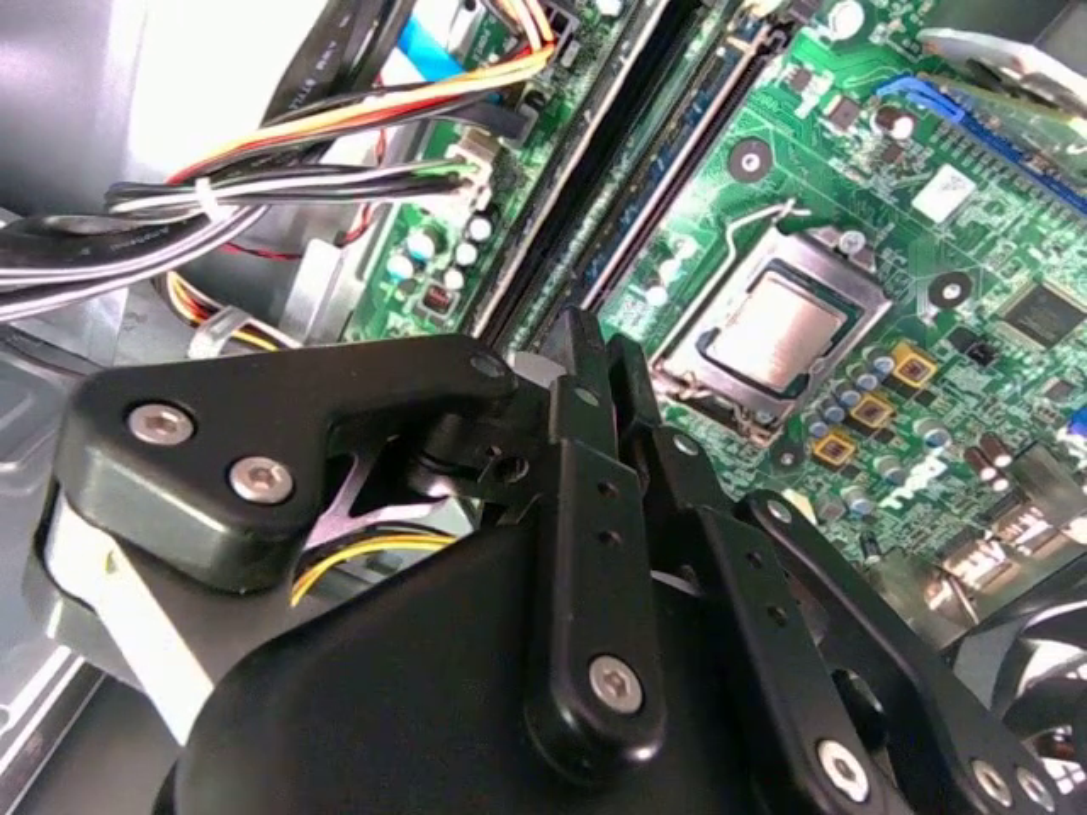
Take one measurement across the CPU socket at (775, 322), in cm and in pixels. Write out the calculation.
Real span ~ 6.5 cm
Endpoints: (699, 408), (838, 252)
Span in the image = sqrt((838 - 699)**2 + (408 - 252)**2) = 209 px
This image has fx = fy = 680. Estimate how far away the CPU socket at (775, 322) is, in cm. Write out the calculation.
Depth = focal length * real span / span in the image = 680 * 6.5 / 209 = 21.1 cm
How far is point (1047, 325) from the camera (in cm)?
20.4
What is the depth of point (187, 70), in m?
0.20
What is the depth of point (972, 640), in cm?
20.7
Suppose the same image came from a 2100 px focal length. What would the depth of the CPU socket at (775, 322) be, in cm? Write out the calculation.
Depth = focal length * real span / span in the image = 2100 * 6.5 / 209 = 65.3 cm
